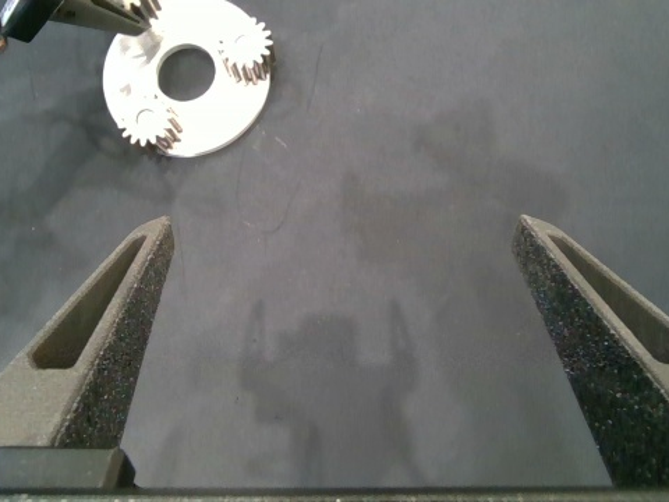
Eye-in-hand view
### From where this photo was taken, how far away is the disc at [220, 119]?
355 mm

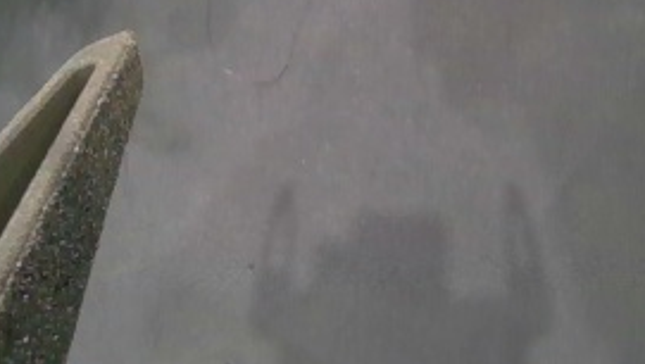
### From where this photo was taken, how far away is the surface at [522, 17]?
350 mm

